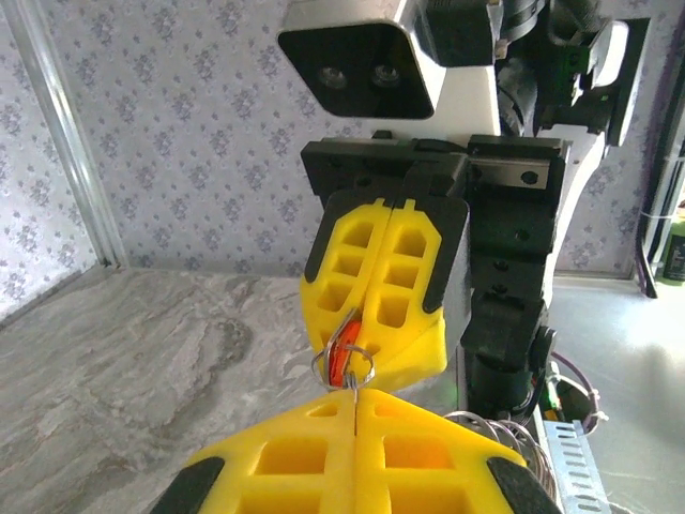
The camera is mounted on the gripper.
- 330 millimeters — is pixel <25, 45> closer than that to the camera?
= nope
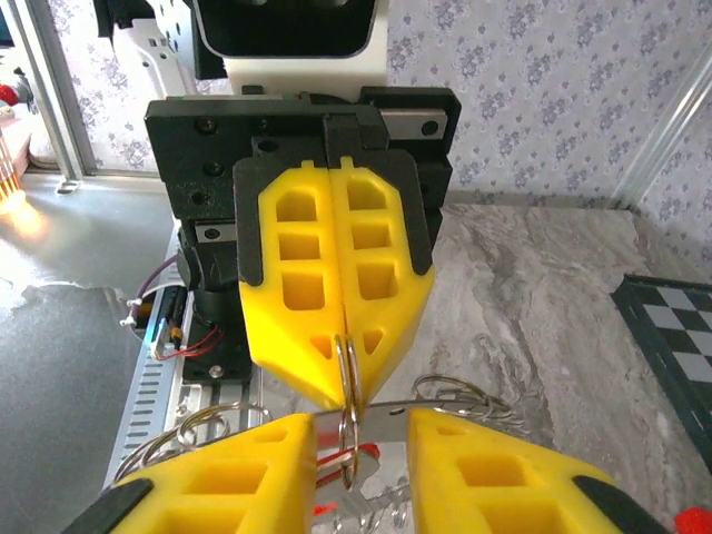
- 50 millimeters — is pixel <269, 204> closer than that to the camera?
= nope
